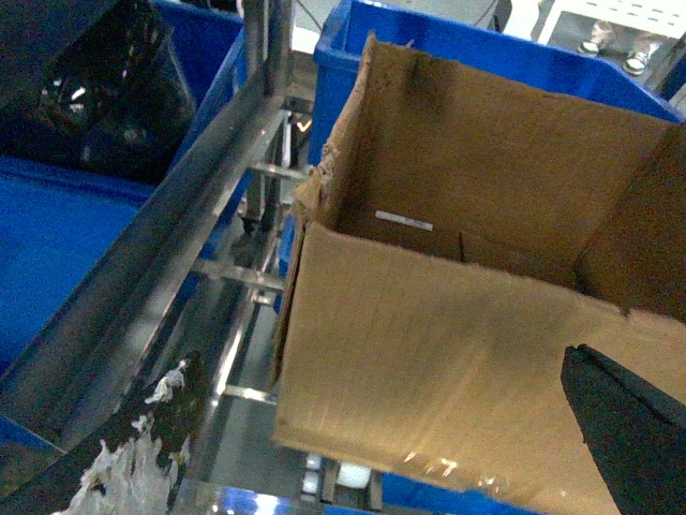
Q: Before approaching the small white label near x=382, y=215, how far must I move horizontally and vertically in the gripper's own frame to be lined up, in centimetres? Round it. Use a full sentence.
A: The alignment correction needed for the small white label near x=382, y=215 in the end effector's frame is 3 centimetres right and 14 centimetres down.
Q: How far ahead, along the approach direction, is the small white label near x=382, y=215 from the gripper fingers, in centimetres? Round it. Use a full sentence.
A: Along the gripper's pointing direction, the small white label near x=382, y=215 lies ahead of the fingertips by 40 centimetres.
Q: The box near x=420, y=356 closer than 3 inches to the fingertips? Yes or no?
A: no
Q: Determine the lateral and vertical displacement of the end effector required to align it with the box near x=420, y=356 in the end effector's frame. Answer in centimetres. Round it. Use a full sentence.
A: The in-plane displacement from the gripper axis to the box near x=420, y=356 amounts to 2 centimetres right and 7 centimetres down.
